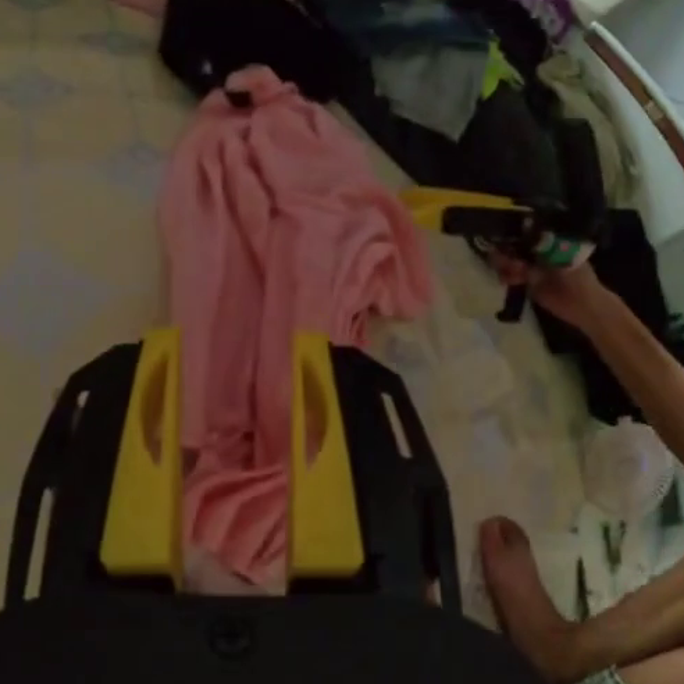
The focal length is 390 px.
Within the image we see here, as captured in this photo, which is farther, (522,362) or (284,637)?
(522,362)

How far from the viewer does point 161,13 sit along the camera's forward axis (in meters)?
0.470

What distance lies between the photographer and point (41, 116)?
11.00 inches

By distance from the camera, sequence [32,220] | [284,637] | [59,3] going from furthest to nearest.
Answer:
1. [59,3]
2. [32,220]
3. [284,637]

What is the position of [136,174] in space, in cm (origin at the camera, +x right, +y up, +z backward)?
(-19.2, 16.5, -32.3)

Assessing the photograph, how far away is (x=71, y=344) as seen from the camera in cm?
23.0

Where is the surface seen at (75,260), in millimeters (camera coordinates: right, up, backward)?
(-204, 65, -253)

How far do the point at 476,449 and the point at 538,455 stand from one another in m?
0.216

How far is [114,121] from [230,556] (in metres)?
0.438

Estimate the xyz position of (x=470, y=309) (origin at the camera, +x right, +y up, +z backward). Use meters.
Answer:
(0.215, 0.052, -0.648)

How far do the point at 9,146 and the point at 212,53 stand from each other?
348mm

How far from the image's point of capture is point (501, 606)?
0.426m

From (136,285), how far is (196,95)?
331mm

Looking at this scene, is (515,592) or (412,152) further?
(412,152)

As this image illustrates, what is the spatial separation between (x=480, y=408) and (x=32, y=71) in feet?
2.395

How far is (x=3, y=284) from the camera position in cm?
20.9

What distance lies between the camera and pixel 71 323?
235mm

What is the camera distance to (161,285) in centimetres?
29.4

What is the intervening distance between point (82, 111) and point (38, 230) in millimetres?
181

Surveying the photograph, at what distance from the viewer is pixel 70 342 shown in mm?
230

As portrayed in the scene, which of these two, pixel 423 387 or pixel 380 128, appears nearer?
pixel 423 387

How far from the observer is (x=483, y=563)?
44.5cm

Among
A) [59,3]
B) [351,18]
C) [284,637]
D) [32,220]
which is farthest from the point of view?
[351,18]
